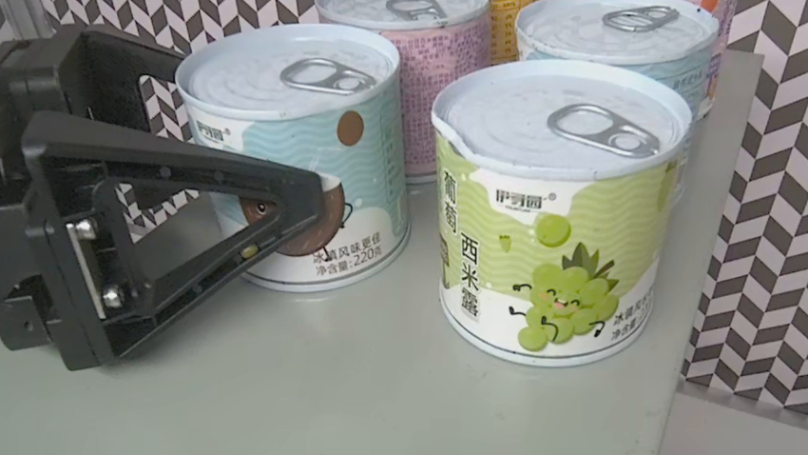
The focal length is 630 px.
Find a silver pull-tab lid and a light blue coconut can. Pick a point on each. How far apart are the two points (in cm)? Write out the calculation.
Silver pull-tab lid: pixel (588, 125), depth ≈ 18.1 cm
Light blue coconut can: pixel (651, 33), depth ≈ 22.8 cm
Difference across the image ≈ 5.7 cm
Depth difference = 22.8 - 18.1 = 4.7 cm
Total distance = √(difference across the image² + depth difference²) = √(5.7² + 4.7²) = 7.4 cm
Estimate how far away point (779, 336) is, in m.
0.59
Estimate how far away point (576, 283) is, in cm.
18.2
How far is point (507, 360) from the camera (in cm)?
20.2
